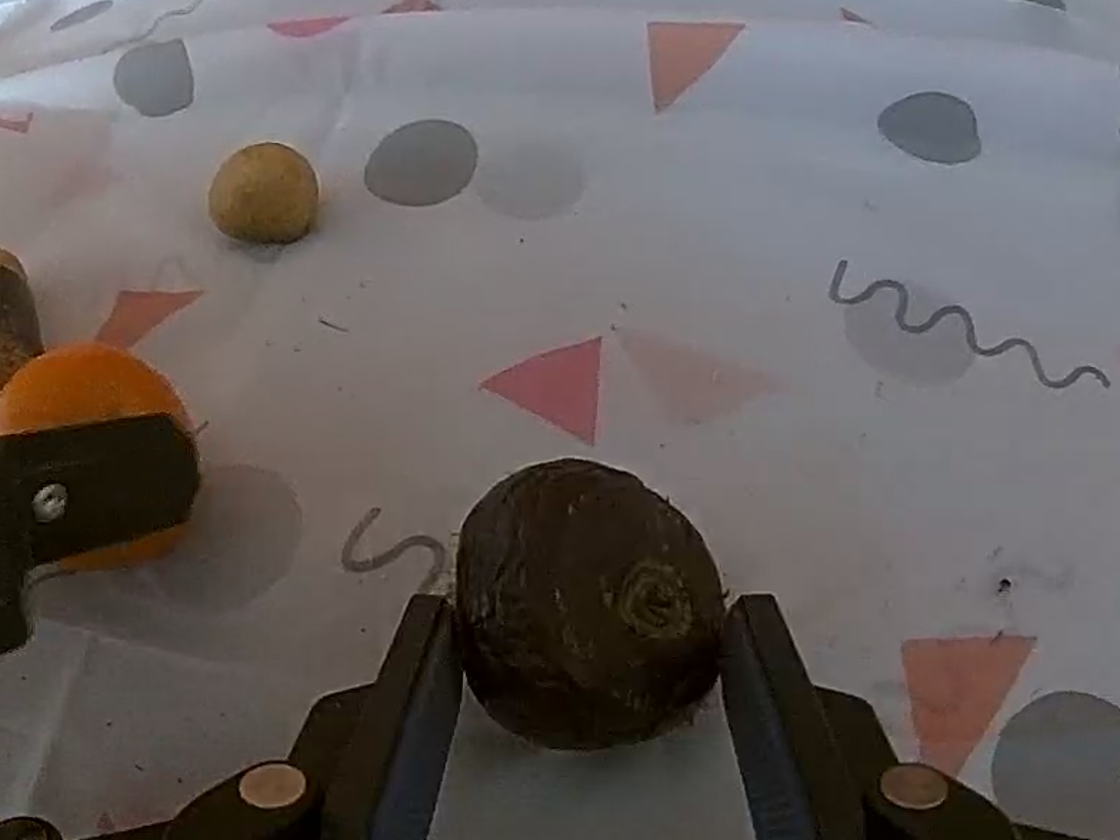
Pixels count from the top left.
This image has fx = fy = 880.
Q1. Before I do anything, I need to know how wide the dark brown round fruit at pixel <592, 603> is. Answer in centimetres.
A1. 3.7

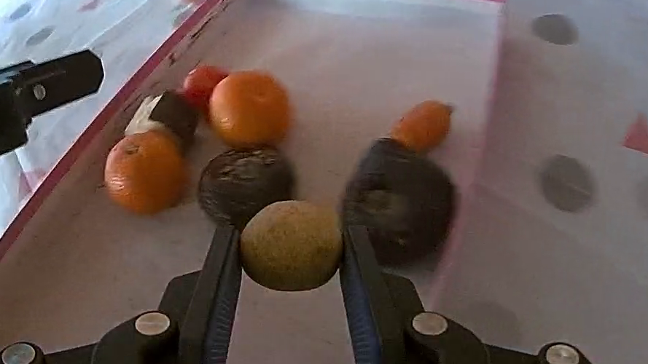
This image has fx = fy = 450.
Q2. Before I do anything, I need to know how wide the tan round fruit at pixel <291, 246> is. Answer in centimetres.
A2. 2.6

